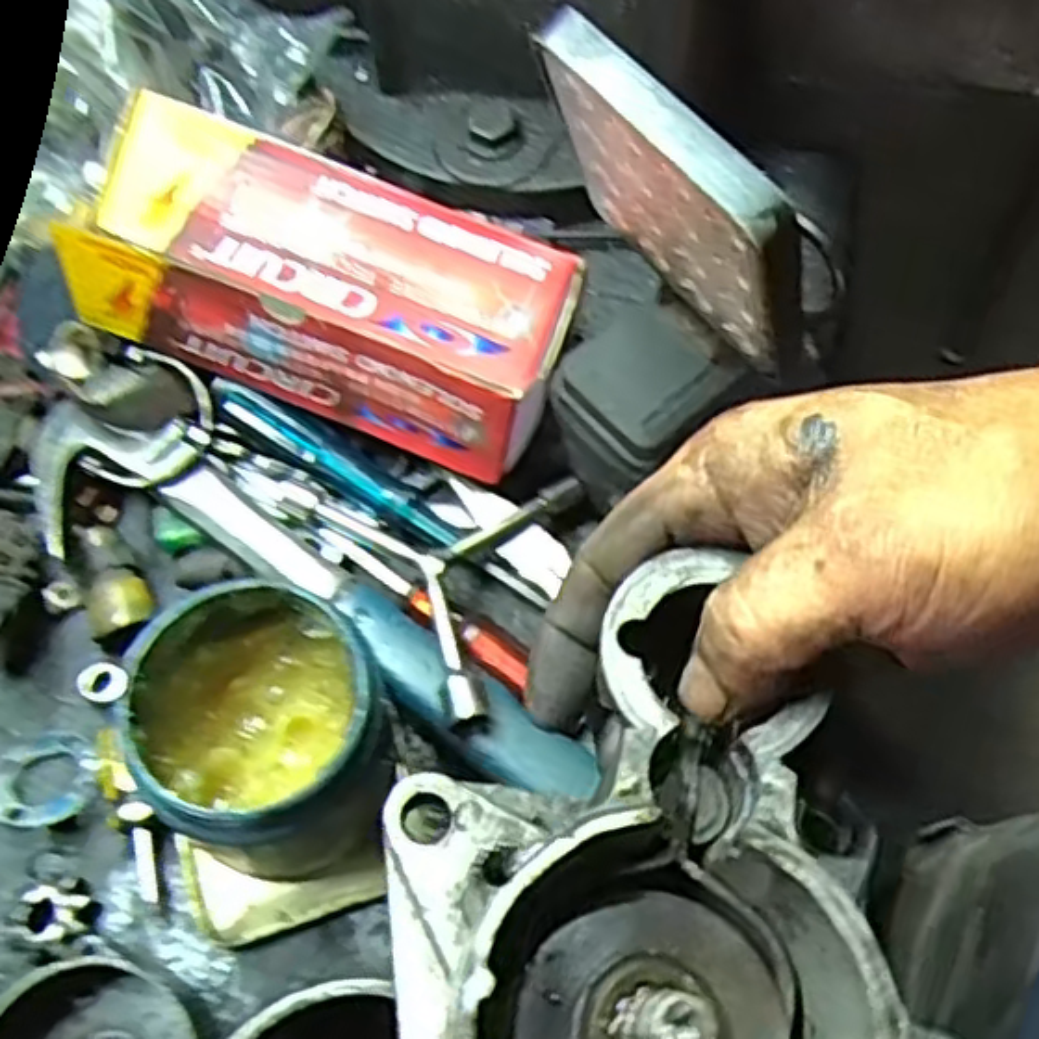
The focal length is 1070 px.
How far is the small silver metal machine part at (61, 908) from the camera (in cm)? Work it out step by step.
Opposite edges: (11, 915), (100, 915)
Actual span ≈ 3.5 cm
Span in pixels = 100 − 11 = 89 px
Depth = focal length × actual span ÷ span in pixels = 1070 × 3.5 ÷ 89 = 42.1 cm
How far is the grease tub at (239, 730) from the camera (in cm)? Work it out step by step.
Opposite edges: (259, 580), (259, 878)
Actual span ≈ 11.5 cm
Span in pixels = 878 − 580 = 298 px
Depth = focal length × actual span ÷ span in pixels = 1070 × 11.5 ÷ 298 = 41.3 cm
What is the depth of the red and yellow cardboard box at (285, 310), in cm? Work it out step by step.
Opposite edges: (56, 222), (542, 416)
Actual span ≈ 22.8 cm
Span in pixels = √((542 − 56)² + (416 − 222)²) = 523 px
Depth = focal length × actual span ÷ span in pixels = 1070 × 22.8 ÷ 523 = 46.6 cm
